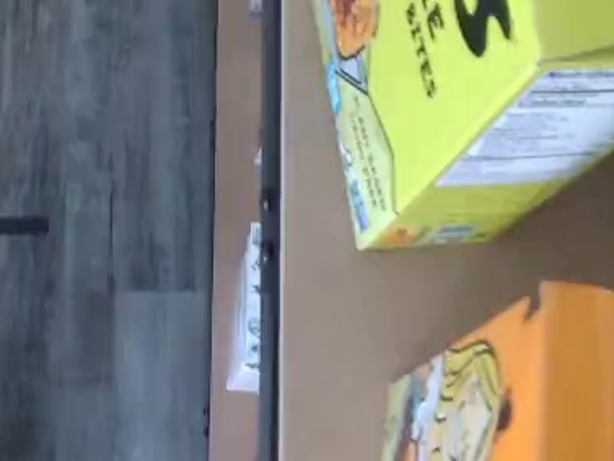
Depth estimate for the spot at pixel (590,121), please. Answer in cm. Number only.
23.3

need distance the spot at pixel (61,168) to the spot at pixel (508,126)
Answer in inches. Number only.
35.1

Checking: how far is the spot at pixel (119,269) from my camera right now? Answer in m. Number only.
1.041

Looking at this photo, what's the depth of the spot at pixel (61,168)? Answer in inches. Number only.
42.0

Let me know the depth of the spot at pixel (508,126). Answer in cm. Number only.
23.0

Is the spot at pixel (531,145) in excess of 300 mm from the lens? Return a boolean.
false

